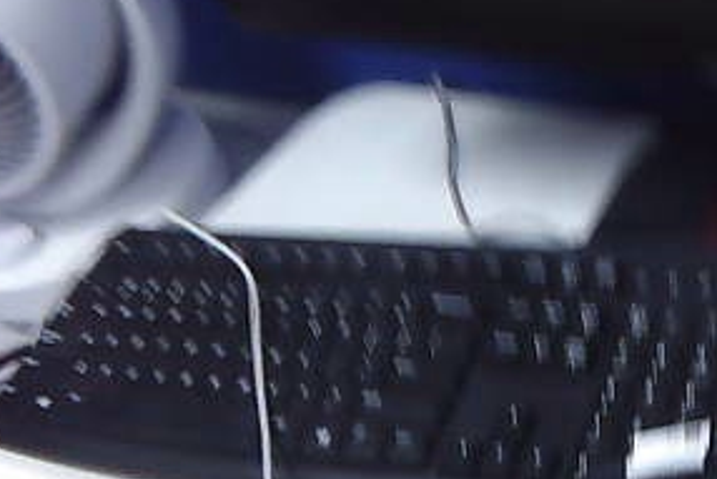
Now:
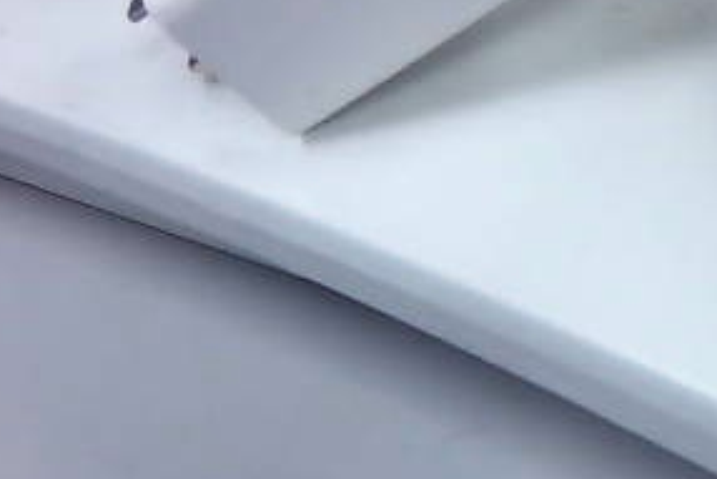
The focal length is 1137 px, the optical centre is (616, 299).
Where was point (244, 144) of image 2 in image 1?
out of view
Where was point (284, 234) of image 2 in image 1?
out of view
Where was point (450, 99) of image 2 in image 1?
out of view
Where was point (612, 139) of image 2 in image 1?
out of view
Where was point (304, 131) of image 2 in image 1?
out of view
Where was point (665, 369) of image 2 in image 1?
out of view
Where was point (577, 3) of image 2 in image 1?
out of view
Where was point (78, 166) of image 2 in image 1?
out of view
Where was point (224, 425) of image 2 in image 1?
out of view
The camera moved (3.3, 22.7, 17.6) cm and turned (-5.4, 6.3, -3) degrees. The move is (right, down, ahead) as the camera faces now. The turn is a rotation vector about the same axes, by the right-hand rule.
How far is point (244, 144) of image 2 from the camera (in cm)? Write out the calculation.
Match in image 1: out of view, so can't triangulate
Estimated depth: about 18.5 cm
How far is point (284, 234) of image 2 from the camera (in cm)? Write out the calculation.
Match in image 1: out of view, so can't triangulate
Estimated depth: about 17.4 cm
